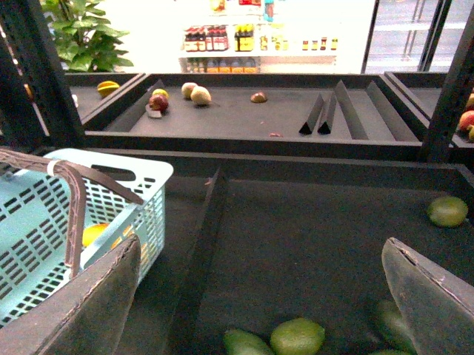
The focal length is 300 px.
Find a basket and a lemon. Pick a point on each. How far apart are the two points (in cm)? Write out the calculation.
Basket: at (40, 251), depth: about 57.3 cm
Lemon: at (297, 336), depth: about 42.3 cm
Offset in the image plane: about 48.1 cm
Depth offset = 57.3 - 42.3 = 15.0 cm
Straight-line distance = sqrt(offset in the image plane^2 + depth offset^2) = sqrt(48.1^2 + 15.0^2) = 50.4 cm
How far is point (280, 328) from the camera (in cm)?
44.6
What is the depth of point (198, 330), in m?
0.49
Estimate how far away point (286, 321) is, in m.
0.50
